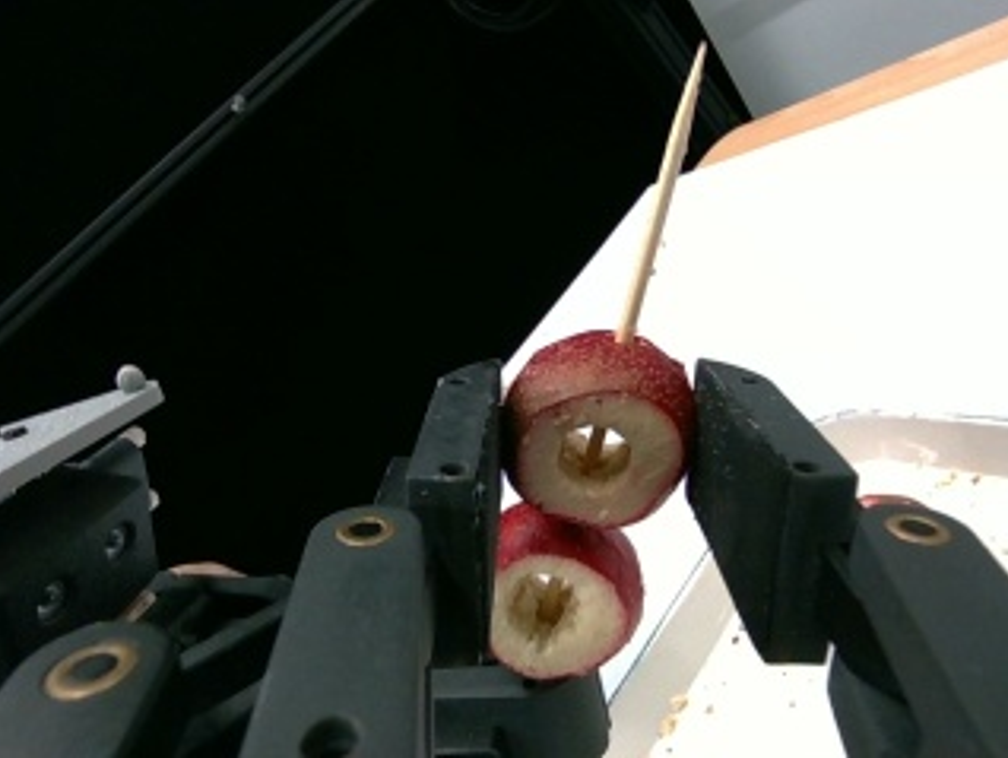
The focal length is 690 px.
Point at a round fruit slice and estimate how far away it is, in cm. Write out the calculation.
Pixel: (600, 388)
Edges: (599, 331), (599, 524)
Apparent span = 524 - 331 = 193 px
Real span ≈ 2.6 cm
Distance from the camera = focal length * real span / apparent span = 690 * 2.6 / 193 = 9.3 cm
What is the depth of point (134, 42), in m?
1.04
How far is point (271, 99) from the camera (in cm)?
113.1
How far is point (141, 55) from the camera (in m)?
1.05
